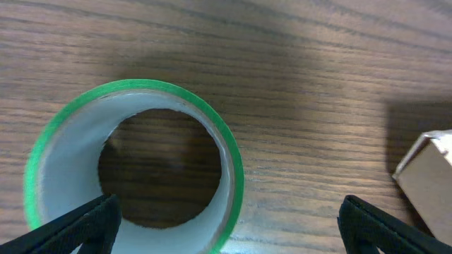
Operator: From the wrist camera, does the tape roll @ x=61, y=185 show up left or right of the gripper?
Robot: left
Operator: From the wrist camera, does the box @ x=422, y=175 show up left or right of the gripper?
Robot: right
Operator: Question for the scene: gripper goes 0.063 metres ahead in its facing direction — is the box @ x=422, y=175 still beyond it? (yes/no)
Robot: no
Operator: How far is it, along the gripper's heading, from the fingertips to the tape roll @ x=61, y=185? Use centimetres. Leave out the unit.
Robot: 0.9
